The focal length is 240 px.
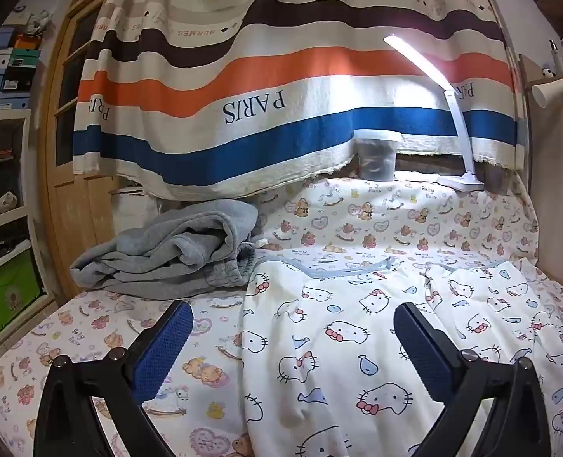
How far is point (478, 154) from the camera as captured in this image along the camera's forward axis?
14.98 inches

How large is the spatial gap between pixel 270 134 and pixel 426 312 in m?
0.368

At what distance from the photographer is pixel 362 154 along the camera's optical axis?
46.0cm

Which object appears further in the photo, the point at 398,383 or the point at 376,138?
the point at 376,138

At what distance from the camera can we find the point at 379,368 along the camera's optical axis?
0.580ft

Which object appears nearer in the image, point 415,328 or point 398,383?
point 415,328

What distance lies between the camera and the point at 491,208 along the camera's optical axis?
417 mm

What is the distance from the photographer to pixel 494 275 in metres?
0.294

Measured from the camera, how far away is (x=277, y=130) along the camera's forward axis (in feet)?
1.300

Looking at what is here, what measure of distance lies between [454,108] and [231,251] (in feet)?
1.737

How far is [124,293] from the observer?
30.4 cm

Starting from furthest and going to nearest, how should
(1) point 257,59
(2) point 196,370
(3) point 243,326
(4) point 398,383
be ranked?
(1) point 257,59, (3) point 243,326, (2) point 196,370, (4) point 398,383

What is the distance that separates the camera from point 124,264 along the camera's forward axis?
30.0 centimetres

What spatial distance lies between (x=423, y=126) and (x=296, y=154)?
1.002ft

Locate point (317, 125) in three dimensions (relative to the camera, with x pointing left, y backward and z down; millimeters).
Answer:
(-66, -411, -191)

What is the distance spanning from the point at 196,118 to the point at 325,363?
0.402 metres

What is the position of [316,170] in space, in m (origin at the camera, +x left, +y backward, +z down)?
(-0.066, -0.443, -0.110)

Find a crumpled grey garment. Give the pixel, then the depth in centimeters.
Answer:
(168, 253), 27.5 centimeters
